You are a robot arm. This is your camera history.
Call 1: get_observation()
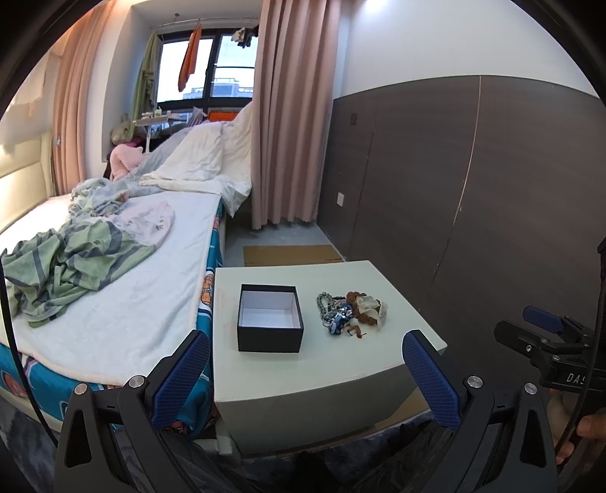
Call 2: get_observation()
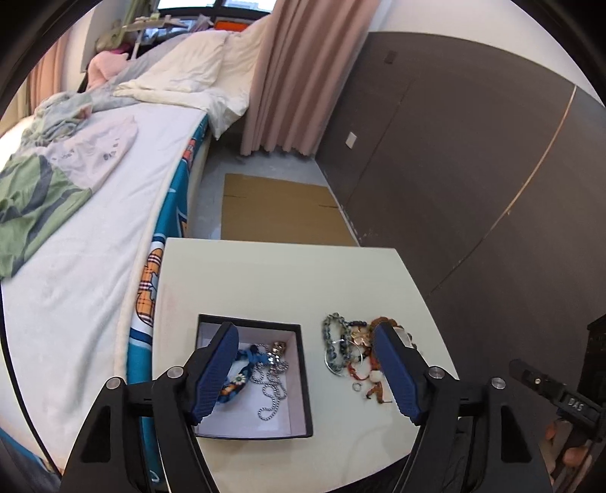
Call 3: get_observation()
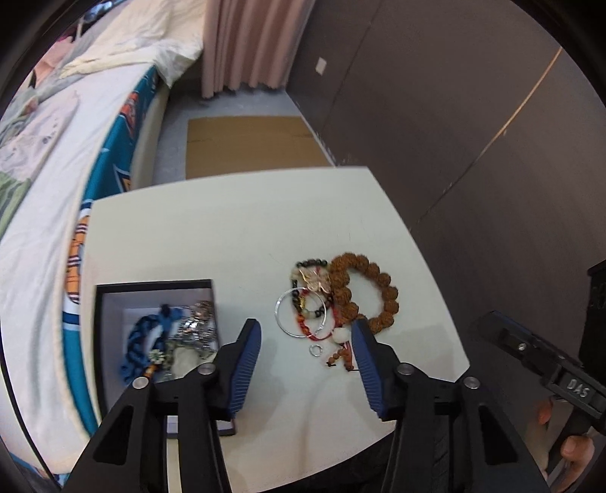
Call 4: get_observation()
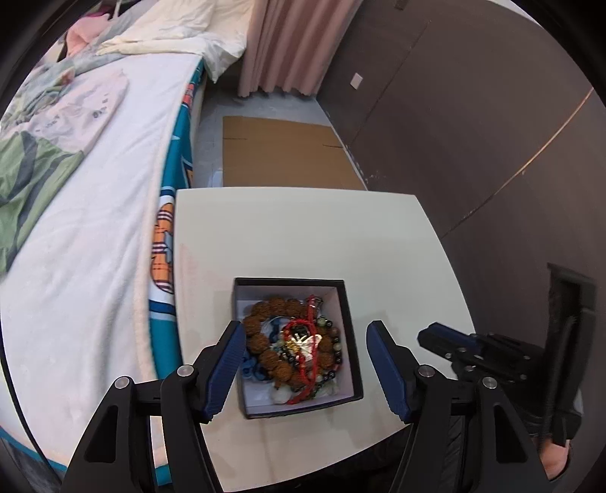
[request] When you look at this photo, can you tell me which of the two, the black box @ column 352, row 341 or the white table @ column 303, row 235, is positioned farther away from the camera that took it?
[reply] white table
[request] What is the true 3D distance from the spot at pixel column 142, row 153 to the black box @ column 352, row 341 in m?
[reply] 0.401
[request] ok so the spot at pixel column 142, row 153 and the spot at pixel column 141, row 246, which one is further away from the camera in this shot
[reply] spot at pixel column 142, row 153
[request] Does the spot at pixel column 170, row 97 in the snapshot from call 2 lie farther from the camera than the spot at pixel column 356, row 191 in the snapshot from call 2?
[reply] no
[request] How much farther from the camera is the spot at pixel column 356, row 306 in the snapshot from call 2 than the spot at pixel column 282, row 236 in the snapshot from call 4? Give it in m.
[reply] 0.057
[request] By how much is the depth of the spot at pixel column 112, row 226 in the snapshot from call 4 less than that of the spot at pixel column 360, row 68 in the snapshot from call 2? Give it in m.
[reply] 0.924
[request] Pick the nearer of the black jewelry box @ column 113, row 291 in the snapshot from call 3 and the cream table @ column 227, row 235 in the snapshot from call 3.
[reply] black jewelry box
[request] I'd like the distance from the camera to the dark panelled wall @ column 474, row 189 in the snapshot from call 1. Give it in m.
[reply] 0.632
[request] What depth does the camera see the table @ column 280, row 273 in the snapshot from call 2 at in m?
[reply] 0.347
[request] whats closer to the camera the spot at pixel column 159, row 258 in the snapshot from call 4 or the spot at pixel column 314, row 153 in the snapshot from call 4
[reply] spot at pixel column 159, row 258 in the snapshot from call 4
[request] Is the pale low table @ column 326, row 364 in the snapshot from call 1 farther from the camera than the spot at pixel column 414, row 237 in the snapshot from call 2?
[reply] no
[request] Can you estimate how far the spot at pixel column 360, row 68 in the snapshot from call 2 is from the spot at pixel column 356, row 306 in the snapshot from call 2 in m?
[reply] 1.632
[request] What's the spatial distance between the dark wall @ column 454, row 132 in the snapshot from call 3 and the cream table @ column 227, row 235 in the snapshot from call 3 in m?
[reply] 0.670
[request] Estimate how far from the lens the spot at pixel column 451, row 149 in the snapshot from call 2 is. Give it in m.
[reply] 0.664
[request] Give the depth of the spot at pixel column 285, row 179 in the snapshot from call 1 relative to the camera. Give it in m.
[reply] 1.837
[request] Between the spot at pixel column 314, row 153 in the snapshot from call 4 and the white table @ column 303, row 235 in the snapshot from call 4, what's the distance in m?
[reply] 0.989
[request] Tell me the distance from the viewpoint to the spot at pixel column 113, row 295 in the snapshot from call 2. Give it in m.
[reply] 0.222
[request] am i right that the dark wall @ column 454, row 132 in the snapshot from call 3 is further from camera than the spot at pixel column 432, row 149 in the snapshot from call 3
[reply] no
